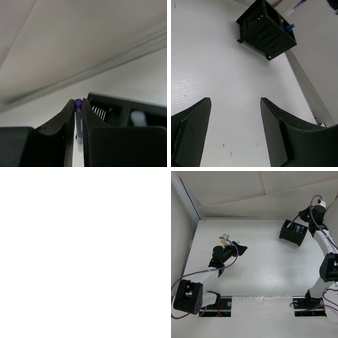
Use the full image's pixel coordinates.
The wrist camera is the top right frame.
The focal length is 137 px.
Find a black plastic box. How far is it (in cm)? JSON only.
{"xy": [262, 34], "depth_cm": 45.8}
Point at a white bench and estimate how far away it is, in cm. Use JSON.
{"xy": [180, 52], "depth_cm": 31.1}
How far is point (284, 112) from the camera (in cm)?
9.8
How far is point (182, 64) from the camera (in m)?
0.302
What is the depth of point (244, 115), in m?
0.377
